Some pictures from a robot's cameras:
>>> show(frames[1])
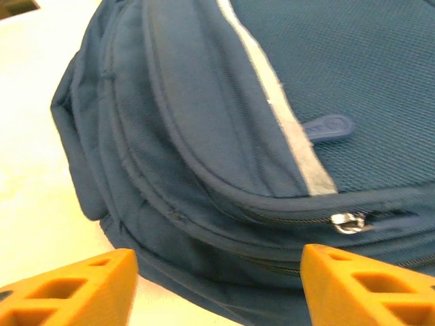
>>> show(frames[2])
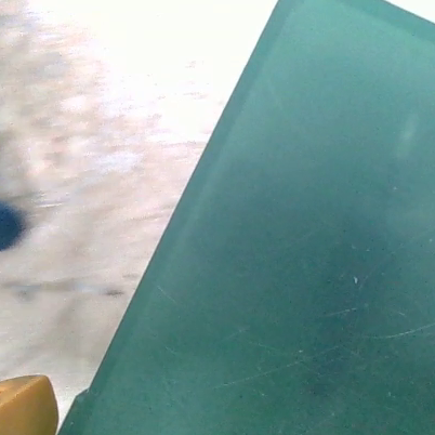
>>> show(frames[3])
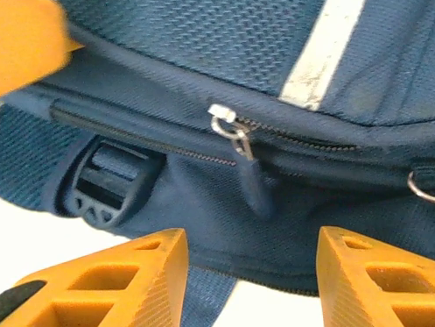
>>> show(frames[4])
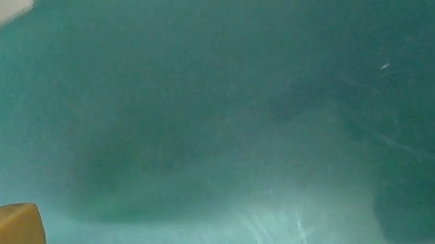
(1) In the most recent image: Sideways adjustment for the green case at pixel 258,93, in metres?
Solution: right: 0.002
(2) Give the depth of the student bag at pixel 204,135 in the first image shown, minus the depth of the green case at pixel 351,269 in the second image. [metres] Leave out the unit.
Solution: 0.044
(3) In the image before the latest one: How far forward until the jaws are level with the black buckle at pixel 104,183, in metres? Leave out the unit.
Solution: 0.046
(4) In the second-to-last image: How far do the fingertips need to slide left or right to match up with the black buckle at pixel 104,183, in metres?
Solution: left: 0.062
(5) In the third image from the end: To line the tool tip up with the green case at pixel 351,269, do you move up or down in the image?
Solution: up
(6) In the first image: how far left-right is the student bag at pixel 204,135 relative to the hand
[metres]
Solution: left: 0.006
